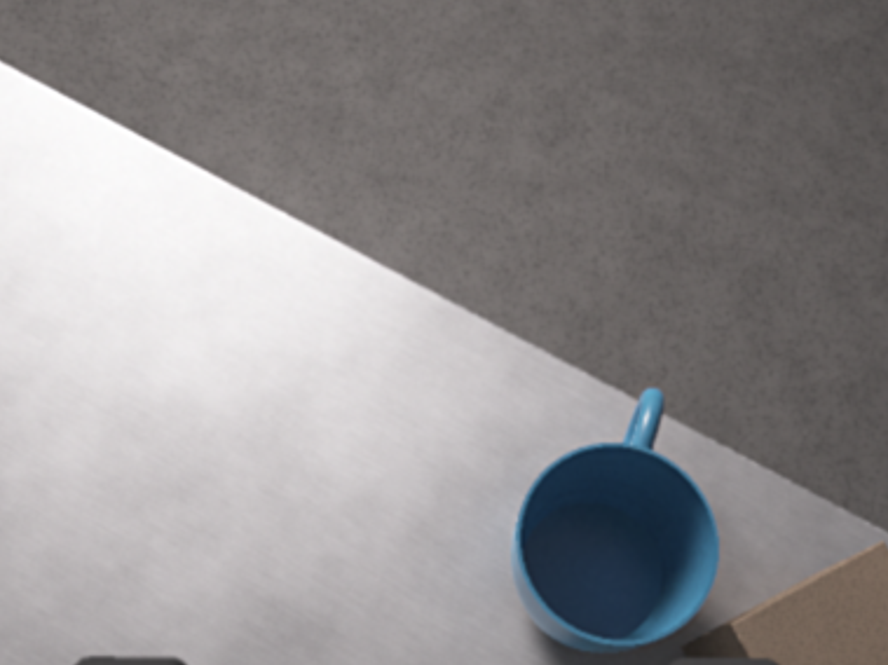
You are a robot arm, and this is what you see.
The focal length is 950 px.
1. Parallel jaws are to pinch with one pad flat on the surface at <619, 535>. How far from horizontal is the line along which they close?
roughly 90°
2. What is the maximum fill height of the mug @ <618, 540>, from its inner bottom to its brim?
roughly 0.067 meters
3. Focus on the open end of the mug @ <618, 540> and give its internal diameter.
roughly 0.080 meters
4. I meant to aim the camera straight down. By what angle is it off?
roughly 25°
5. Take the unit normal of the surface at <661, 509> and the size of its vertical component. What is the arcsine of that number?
roughly 7°
